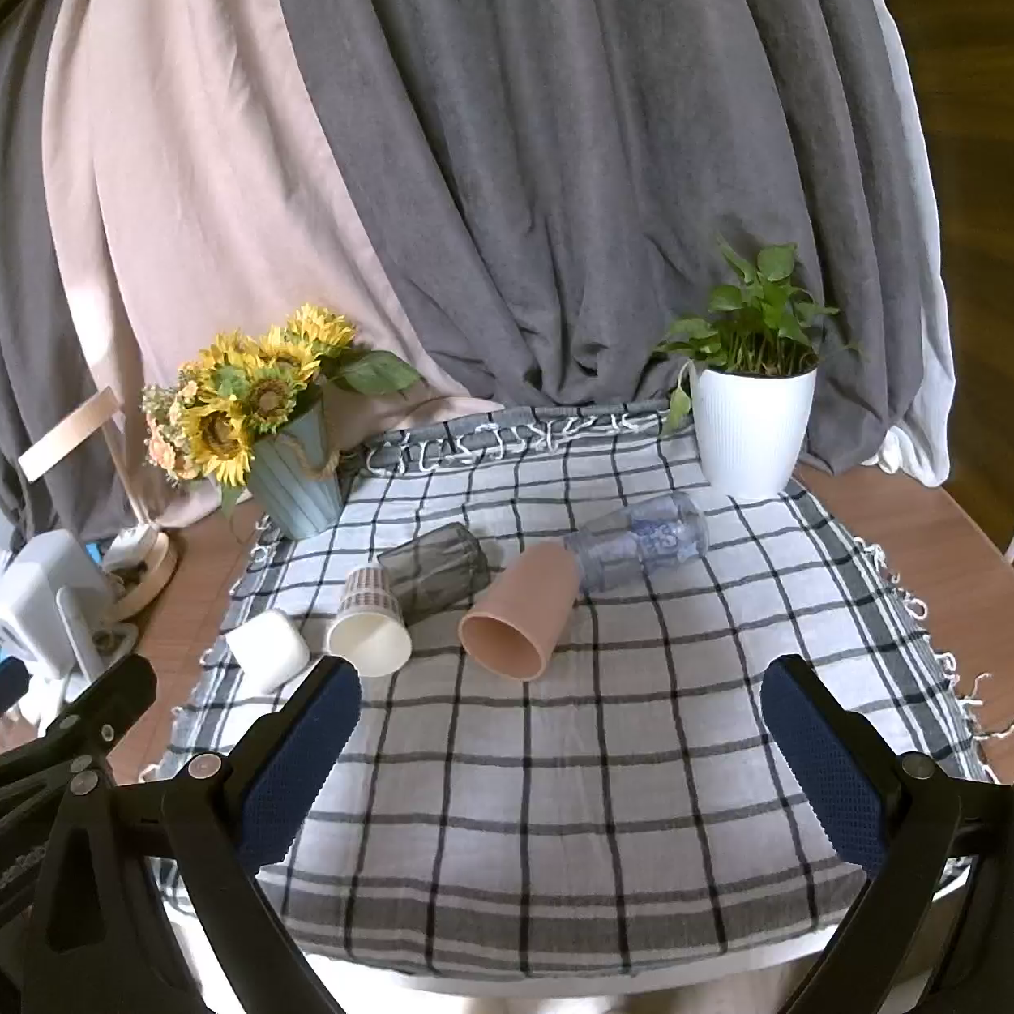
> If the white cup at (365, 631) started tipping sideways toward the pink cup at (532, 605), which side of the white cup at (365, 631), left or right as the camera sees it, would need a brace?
right
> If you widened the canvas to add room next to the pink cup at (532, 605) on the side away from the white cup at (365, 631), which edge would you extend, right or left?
right
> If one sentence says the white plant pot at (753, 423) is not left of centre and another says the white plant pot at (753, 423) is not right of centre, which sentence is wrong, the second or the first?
the second
